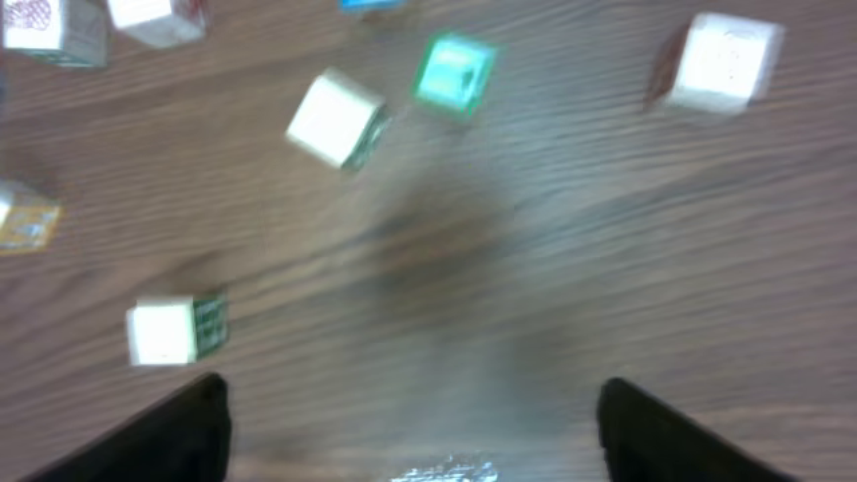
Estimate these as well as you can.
Query: Is the green-faced cube at pixel <177, 326> less than 0.077 meters away from the gripper tips or not? True or false?
Result: False.
